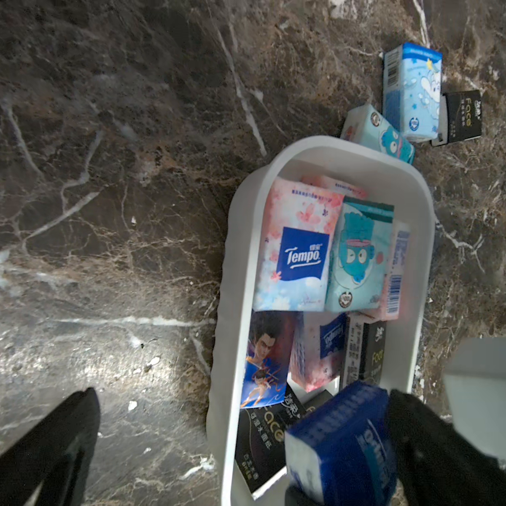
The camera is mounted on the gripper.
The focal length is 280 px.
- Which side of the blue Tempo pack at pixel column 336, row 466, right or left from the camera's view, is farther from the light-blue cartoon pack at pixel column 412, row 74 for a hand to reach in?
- Left
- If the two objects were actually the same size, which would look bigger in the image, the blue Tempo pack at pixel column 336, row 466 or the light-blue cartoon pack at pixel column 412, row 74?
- The blue Tempo pack
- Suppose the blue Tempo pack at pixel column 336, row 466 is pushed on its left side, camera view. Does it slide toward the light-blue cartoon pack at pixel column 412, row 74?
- Yes
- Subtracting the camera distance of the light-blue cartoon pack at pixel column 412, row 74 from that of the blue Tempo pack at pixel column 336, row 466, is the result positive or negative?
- Negative
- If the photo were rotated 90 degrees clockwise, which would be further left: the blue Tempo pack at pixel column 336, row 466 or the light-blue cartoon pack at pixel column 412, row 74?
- The blue Tempo pack
